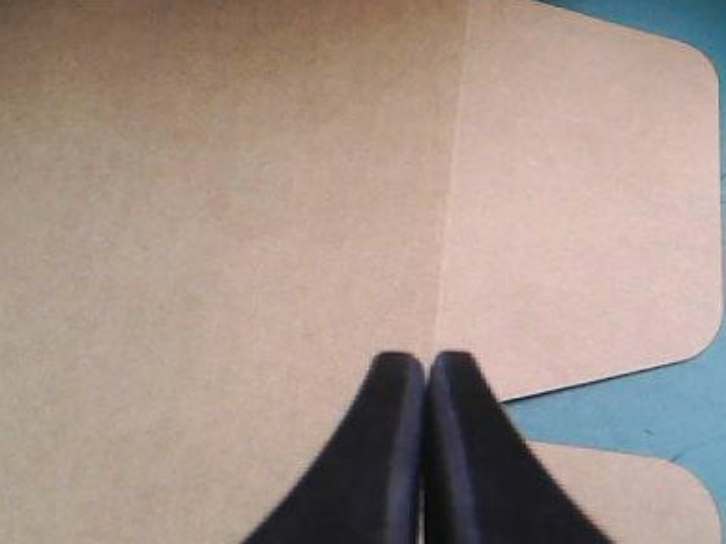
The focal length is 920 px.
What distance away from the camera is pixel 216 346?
1.103 feet

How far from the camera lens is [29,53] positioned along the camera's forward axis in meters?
0.393

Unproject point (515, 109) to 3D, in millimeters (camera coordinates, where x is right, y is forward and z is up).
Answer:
(58, 346, 62)

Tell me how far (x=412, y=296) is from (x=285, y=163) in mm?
74

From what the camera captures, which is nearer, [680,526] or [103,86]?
[680,526]

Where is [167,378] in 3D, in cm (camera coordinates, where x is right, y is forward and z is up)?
(-6.8, 33.6, -3.7)

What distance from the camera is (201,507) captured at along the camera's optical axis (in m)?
0.319

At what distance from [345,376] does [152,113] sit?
5.35 inches

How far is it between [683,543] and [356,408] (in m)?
0.224

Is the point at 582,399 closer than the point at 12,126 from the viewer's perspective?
Yes

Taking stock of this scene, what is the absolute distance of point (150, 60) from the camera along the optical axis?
1.248 feet

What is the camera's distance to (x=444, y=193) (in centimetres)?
34.0

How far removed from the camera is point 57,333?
1.144 ft

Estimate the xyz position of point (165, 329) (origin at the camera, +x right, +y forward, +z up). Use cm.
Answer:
(-7.1, 34.2, -2.0)

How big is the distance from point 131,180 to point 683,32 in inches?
8.74

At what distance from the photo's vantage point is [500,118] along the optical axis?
1.133 feet

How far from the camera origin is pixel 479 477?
0.293ft

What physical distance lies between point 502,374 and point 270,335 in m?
0.083

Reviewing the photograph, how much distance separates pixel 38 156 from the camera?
375 millimetres

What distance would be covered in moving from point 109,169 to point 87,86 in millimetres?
41
